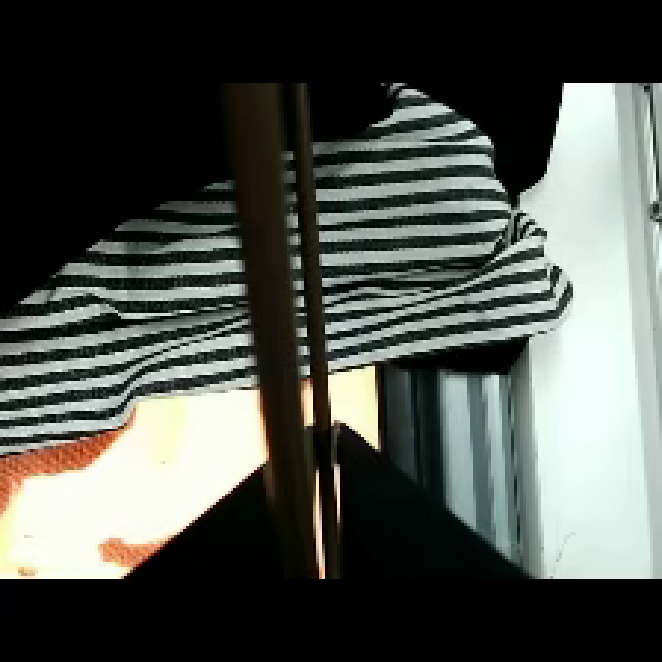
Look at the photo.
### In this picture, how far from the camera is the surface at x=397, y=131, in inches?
About 9.6 in.

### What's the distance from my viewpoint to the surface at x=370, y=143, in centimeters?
About 24.2 cm.

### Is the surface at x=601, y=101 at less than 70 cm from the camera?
Yes.

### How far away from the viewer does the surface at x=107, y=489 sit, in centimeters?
It's roughly 27.2 cm from the lens.

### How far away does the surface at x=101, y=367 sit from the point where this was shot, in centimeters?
23.4 cm or so.

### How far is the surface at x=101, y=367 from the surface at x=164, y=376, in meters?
They're about 0.020 m apart.

